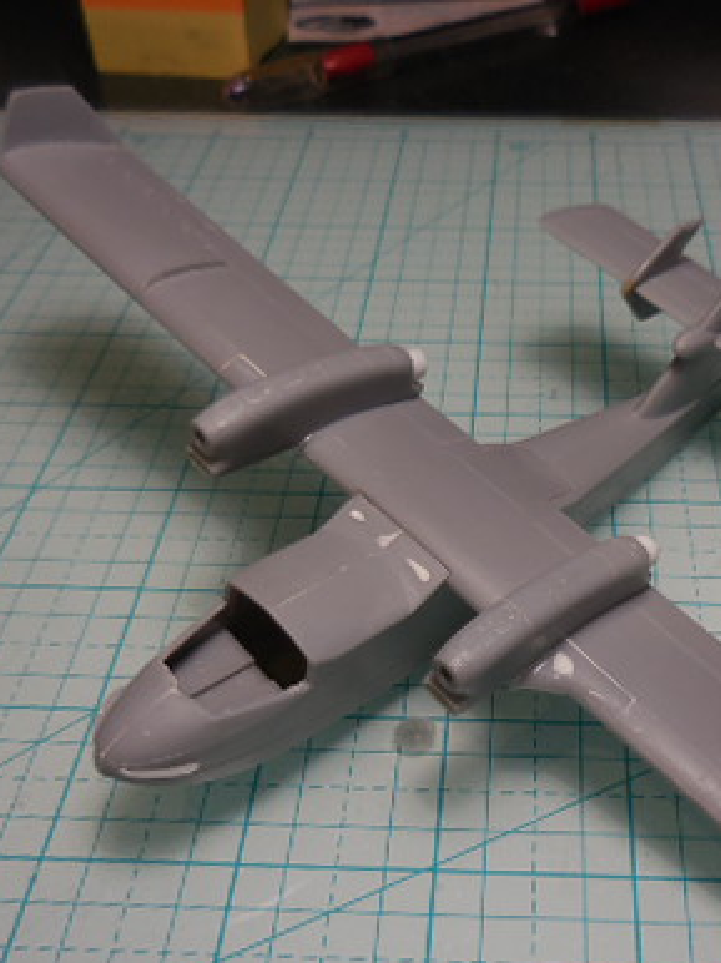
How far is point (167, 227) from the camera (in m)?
0.179
